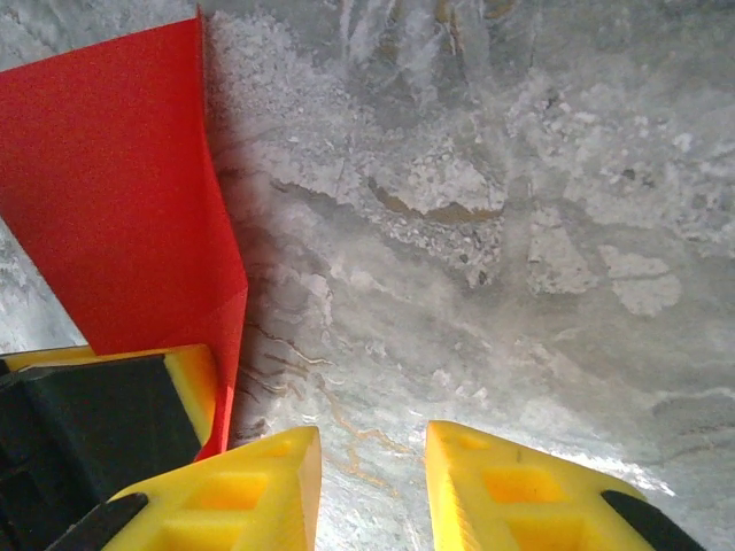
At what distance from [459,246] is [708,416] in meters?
0.062

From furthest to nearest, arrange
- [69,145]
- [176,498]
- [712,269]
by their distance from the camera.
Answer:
[69,145], [712,269], [176,498]

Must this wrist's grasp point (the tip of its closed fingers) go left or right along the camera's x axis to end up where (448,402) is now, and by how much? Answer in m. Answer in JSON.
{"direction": "right", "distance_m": 0.021}

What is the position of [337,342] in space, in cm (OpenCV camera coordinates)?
(-1.0, 2.2, 14.5)

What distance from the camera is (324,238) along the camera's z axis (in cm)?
14.2

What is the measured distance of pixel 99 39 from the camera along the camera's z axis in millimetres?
208

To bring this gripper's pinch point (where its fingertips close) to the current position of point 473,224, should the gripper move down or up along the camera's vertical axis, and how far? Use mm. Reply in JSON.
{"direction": "up", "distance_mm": 48}

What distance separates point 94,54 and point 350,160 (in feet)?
0.360

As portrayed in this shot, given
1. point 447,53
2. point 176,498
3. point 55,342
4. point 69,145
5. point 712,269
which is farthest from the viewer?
point 55,342

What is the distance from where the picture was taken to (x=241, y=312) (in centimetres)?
17.0

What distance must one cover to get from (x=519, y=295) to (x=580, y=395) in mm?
26

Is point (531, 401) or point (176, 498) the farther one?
point (531, 401)

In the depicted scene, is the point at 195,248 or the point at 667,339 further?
the point at 195,248

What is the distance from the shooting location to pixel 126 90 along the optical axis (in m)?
0.165

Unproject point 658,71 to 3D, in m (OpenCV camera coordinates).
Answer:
(0.055, -0.039, 0.085)

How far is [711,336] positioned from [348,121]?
0.102 metres

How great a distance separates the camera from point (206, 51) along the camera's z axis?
0.537 ft

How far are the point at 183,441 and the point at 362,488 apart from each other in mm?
62

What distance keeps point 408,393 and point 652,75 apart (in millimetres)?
96

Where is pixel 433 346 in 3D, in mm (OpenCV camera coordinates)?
(18, 19, 124)

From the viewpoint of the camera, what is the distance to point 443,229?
0.117 m

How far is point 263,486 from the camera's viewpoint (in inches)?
2.71

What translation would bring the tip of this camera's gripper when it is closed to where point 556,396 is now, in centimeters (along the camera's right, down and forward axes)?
(4.3, -0.7, 1.2)

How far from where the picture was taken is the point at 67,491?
12.7 cm

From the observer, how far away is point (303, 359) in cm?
15.6

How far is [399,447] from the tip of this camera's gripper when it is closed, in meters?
0.047

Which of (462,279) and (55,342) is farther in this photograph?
(55,342)
